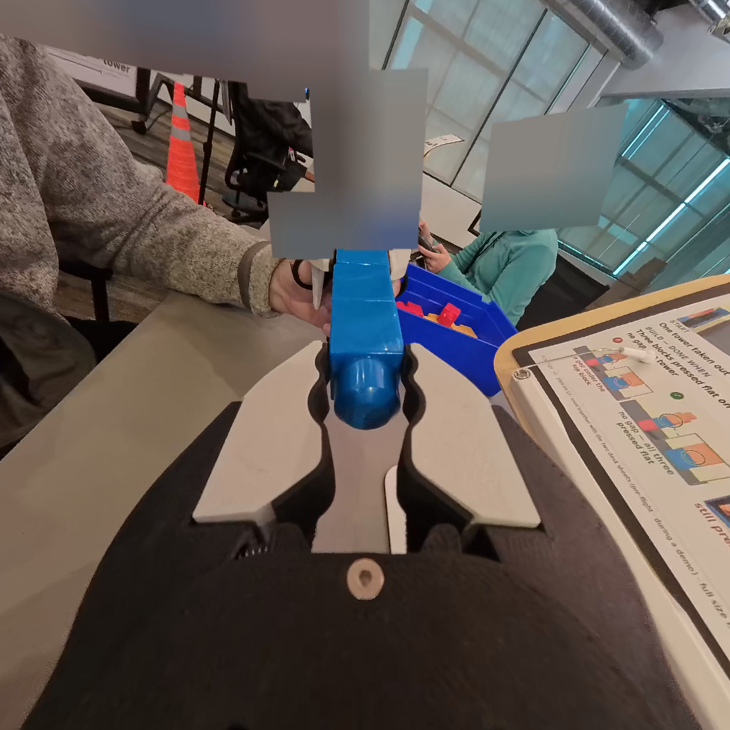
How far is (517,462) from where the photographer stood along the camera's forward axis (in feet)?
0.248

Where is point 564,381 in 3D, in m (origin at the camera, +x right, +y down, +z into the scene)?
(0.160, 0.014, 0.245)

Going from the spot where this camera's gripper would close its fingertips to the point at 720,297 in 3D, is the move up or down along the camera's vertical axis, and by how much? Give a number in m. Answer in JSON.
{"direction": "up", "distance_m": 0.046}

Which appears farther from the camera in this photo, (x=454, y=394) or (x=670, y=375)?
(x=670, y=375)

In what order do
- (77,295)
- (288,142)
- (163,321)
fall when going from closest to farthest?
(163,321) < (77,295) < (288,142)

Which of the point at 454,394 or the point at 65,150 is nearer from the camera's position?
the point at 454,394

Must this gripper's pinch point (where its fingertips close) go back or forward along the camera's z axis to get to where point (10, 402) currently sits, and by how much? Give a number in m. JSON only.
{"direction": "forward", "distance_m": 0.128}

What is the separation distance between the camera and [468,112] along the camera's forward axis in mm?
4174

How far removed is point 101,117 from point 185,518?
43.5 cm

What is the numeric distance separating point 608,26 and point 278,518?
5308mm

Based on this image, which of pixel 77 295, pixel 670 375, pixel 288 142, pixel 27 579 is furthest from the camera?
pixel 288 142

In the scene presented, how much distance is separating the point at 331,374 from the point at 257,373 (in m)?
0.264

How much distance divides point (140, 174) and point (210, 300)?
152mm

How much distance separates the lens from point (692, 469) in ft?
0.569

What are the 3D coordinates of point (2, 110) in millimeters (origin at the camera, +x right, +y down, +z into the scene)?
(-271, -190, 228)

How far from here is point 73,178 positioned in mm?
298

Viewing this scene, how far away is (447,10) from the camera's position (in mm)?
3593

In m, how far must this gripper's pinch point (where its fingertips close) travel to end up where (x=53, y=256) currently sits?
0.348

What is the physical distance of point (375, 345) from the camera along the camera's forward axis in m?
0.126

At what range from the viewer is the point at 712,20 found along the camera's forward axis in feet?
8.325

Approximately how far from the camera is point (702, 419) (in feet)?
0.620

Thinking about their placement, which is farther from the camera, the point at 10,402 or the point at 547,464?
the point at 10,402

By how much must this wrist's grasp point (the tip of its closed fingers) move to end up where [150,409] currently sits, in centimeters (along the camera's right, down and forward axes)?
(-19.7, 4.8, 13.7)

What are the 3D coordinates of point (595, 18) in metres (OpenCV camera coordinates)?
(2.357, -3.536, 3.125)

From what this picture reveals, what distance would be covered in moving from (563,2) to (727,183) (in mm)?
3497

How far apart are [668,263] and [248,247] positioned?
687.3cm

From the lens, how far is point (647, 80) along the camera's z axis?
10.893 ft
